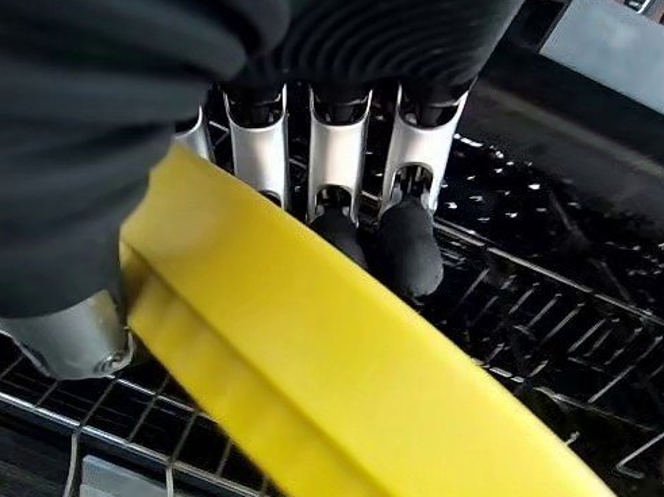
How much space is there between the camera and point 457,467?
8.1cm

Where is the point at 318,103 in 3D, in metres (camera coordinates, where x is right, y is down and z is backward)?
(-0.004, -0.037, -0.112)

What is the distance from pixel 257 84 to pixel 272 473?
8.3 centimetres

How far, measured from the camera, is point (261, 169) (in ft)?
0.410

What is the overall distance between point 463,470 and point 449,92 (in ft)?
0.260

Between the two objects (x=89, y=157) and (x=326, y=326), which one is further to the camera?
(x=326, y=326)

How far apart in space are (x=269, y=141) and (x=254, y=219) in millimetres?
34

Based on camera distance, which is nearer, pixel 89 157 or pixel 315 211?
pixel 89 157

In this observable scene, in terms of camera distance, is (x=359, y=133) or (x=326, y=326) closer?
(x=326, y=326)

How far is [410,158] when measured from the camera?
4.82 inches

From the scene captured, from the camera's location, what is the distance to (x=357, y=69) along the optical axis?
8.2cm

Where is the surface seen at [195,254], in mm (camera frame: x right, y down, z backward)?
(-31, 2, -93)

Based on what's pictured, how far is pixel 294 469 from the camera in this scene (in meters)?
0.089

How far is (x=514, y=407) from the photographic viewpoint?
0.082 m

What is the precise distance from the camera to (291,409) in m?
0.084

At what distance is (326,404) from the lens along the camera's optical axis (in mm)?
83

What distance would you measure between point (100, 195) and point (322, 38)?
0.145ft

